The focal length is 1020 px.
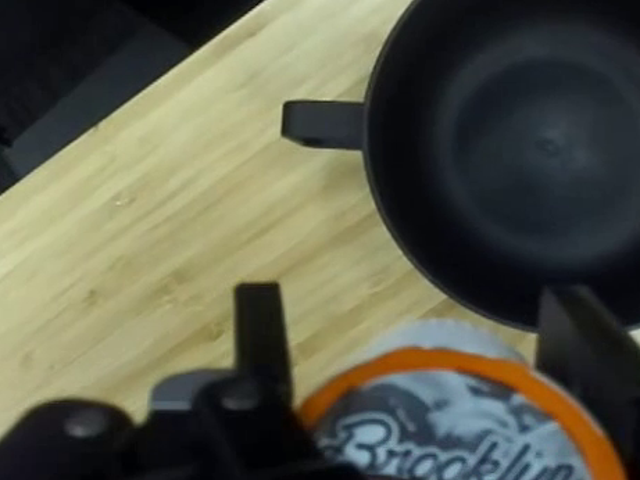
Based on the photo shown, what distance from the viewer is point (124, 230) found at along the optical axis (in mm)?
431

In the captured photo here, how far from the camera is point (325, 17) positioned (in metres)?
0.42

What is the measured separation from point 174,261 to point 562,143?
16.4 cm

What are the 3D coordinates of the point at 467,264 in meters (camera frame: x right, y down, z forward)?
(0.052, 0.009, 0.372)

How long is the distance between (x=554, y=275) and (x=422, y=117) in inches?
3.10

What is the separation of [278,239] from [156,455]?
0.30m

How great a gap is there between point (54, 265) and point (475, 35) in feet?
0.66

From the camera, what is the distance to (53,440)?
0.11 metres

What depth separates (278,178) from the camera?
42.1cm

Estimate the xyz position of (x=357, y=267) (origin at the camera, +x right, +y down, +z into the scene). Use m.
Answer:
(0.015, 0.011, 0.418)

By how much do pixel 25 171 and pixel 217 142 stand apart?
3.149ft

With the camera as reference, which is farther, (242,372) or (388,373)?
(388,373)

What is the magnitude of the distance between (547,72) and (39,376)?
0.811 feet

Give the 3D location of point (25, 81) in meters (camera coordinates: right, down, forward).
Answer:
(-0.399, -0.216, 1.348)

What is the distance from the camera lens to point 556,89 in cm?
40.3

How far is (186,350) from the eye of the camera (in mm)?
428

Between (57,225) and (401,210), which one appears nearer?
(401,210)

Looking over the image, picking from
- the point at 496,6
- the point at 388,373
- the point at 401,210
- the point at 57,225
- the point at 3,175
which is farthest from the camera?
the point at 3,175

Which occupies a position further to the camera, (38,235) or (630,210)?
(38,235)

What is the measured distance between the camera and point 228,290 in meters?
0.42

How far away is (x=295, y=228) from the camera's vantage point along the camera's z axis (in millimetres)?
421

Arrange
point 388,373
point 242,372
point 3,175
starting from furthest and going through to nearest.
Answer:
point 3,175
point 388,373
point 242,372

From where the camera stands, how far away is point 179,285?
42.8cm
